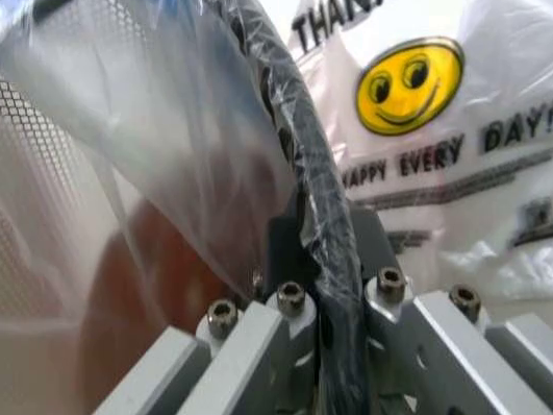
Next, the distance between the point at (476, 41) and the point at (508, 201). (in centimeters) 11.0
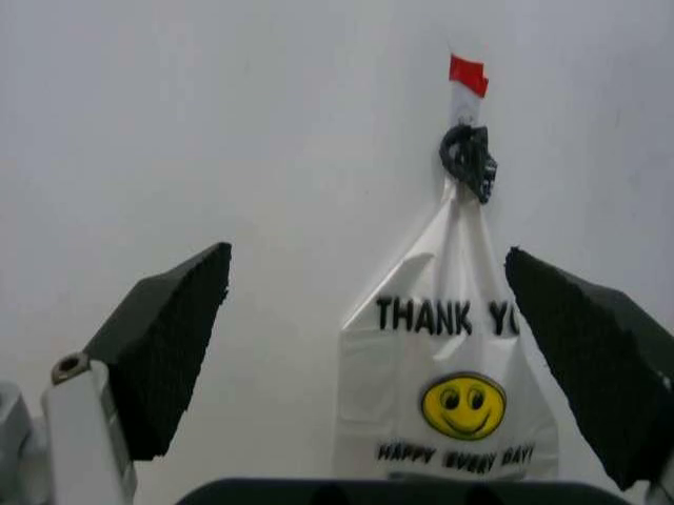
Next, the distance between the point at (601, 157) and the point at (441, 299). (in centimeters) 32.6
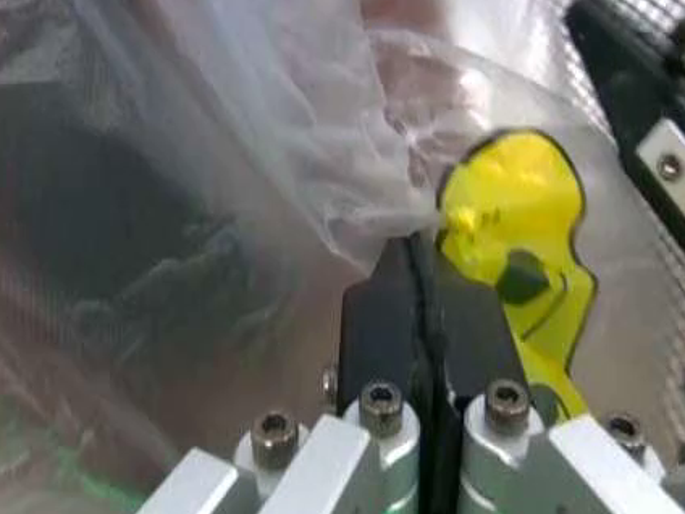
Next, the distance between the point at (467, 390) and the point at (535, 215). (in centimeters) 6.2
